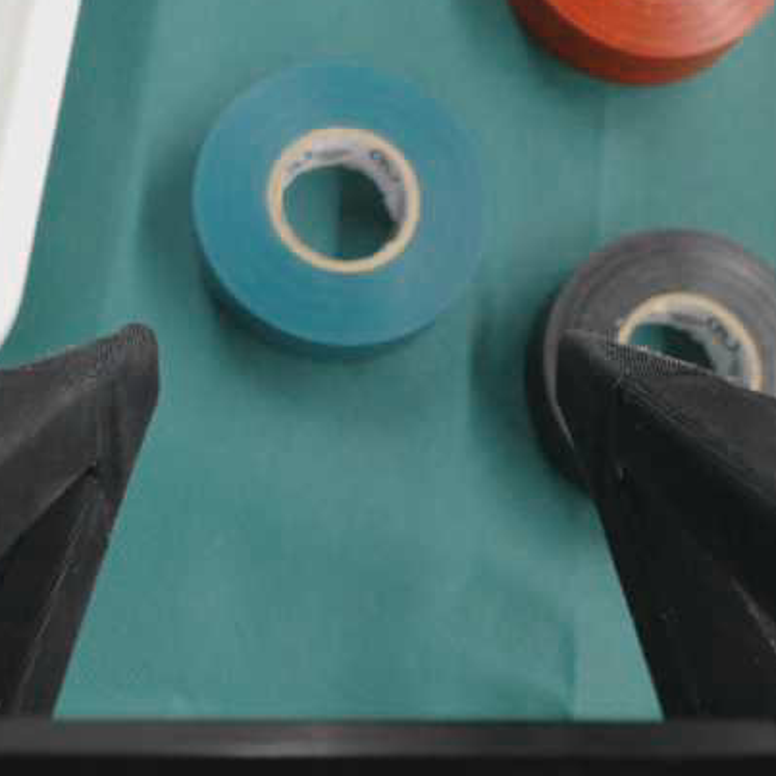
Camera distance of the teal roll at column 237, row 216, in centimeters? About 28.9 centimeters.
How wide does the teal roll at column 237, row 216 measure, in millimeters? About 70 millimeters.
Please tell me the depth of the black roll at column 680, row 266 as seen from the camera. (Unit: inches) About 11.8 inches.
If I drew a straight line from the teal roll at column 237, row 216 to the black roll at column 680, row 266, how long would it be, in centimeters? About 10.8 centimeters.
